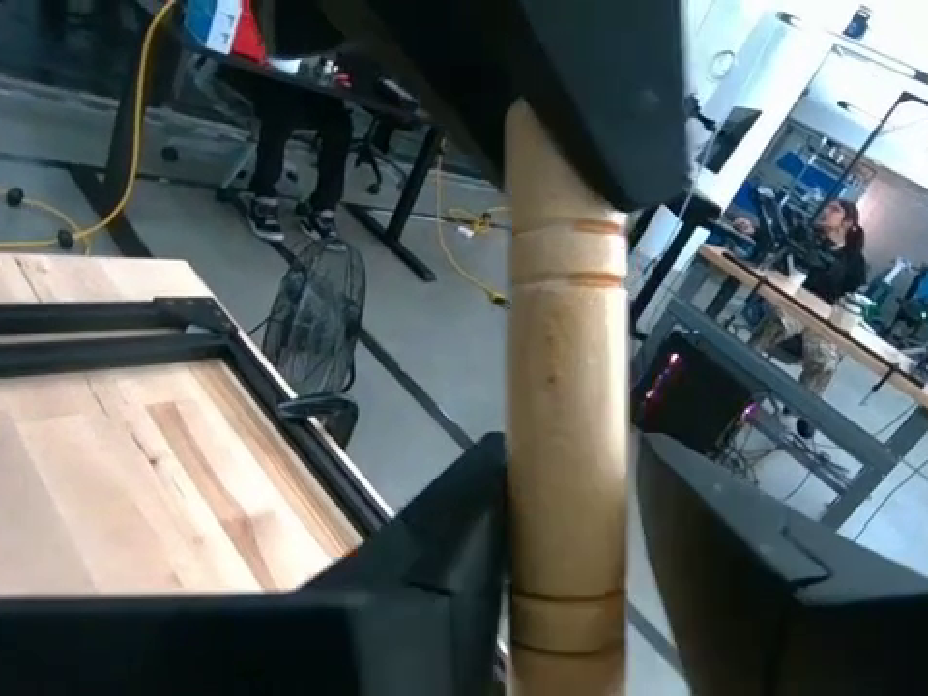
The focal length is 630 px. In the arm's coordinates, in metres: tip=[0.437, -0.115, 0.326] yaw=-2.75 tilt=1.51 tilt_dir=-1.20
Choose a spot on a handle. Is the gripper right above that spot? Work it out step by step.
Handle: pixel (567, 387)
Where the gripper would land: below the picture
Error right in the picture ≈ -0.013 m
Error up in the picture ≈ -0.016 m, ignoring height (the point only appears above the landing spot because of the viewpoint)
Picture right, in the arm's axes = (cos(yaw), sin(yaw)) = (cos(-2.75), sin(-2.75)) = (-0.924, -0.382)
Picture up, in the arm's axes = (-sin(yaw), cos(yaw)) = (0.382, -0.924)
Move = error right × picture right + error up × picture up = -0.013 × (-0.924, -0.382) + (-0.016) × (0.382, -0.924) = (0.006, 0.020) m
Goal = tip + move = (0.437, -0.115) + (0.006, 0.020) = (0.443, -0.095) m
Length of the move = √(0.006² + 0.020²) = 0.021 m
Lined up (within 0.02 m)? 0.021 ≥ 0.02, so no
